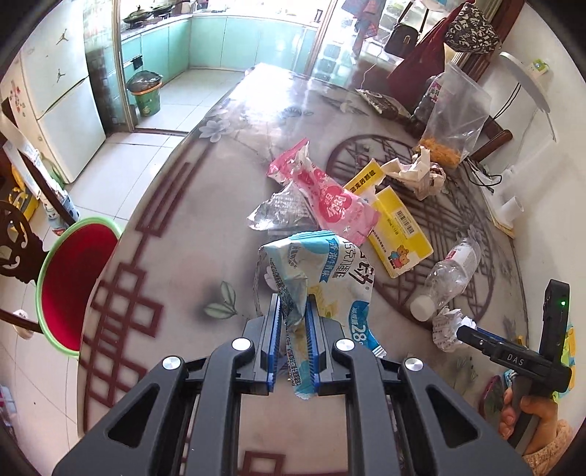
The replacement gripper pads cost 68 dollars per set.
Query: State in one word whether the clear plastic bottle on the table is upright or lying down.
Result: Lying
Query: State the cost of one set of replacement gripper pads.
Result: 68 dollars
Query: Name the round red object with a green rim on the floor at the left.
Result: A plastic tub or basin
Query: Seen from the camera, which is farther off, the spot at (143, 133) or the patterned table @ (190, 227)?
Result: the spot at (143, 133)
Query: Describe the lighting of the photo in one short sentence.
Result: The scene is brightly lit, with the strongest light near the top and right.
